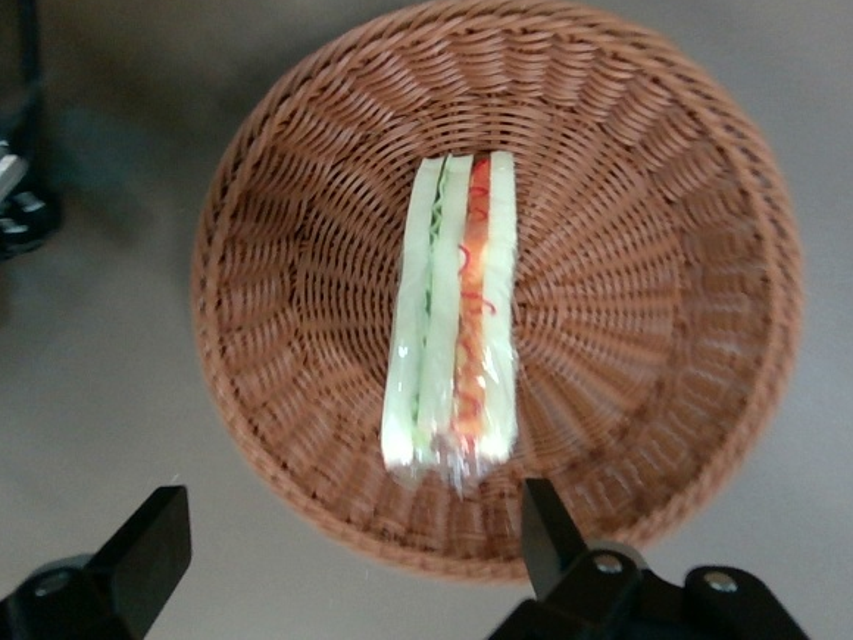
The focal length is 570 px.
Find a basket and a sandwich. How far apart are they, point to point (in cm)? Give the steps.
Basket: pixel (628, 256), depth ≈ 31.2 cm
Sandwich: pixel (455, 308), depth ≈ 24.4 cm
Difference across the image ≈ 10.0 cm
Depth difference = 31.2 - 24.4 = 6.8 cm
Total distance = sqrt(difference across the image^2 + depth difference^2) = sqrt(10.0^2 + 6.8^2) = 12.1 cm
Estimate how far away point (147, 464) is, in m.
0.369
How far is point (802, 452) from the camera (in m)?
0.343
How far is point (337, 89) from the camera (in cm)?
27.2
